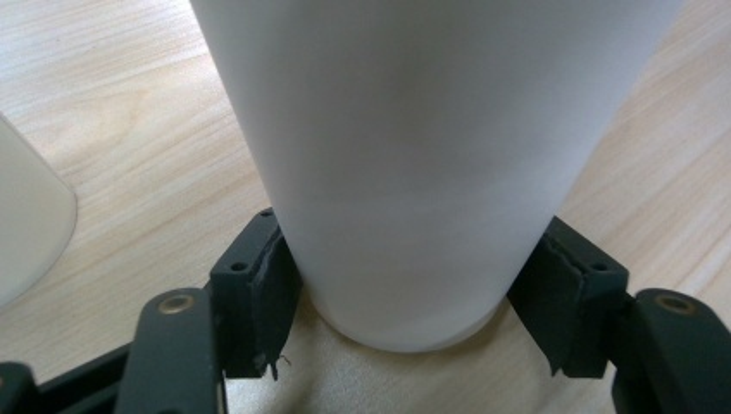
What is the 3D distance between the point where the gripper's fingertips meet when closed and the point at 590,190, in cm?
7.1

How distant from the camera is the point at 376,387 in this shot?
3.84 inches

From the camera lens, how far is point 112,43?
173 millimetres

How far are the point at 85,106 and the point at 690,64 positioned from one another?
10.22 inches

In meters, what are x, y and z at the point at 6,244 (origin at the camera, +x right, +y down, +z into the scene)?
(-0.100, 0.010, 0.103)

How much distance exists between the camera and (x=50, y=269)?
0.383 ft

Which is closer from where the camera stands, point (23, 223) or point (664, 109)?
point (23, 223)

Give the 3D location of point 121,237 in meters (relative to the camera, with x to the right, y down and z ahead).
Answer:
(-0.081, 0.010, 0.123)

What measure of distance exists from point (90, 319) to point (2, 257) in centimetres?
2.9

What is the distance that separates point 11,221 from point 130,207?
0.103ft

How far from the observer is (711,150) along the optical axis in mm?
139

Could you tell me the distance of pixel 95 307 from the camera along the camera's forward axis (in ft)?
0.362

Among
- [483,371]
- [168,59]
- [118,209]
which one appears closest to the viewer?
[483,371]

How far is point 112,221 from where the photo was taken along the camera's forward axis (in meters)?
0.126

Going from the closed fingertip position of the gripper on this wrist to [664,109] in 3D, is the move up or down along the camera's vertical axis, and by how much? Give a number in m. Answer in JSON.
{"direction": "up", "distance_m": 0.047}

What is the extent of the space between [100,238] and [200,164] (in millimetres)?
40

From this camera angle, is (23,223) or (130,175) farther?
(130,175)

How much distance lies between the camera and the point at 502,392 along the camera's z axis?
0.316ft

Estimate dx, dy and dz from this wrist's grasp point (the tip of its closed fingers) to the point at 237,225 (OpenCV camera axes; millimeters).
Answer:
(-52, -2, 10)

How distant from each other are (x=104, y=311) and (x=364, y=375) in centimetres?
7.9

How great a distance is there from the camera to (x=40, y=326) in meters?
0.108

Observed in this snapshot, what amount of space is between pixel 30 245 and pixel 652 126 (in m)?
0.219

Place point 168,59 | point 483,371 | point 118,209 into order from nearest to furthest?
point 483,371 → point 118,209 → point 168,59

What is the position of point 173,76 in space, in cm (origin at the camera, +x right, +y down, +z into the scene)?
(-8.3, -5.7, 16.1)

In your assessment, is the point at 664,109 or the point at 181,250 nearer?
the point at 181,250

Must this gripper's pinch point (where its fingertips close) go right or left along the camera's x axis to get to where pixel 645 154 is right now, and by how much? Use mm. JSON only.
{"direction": "right", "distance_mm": 95}

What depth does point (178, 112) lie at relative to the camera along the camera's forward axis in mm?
151
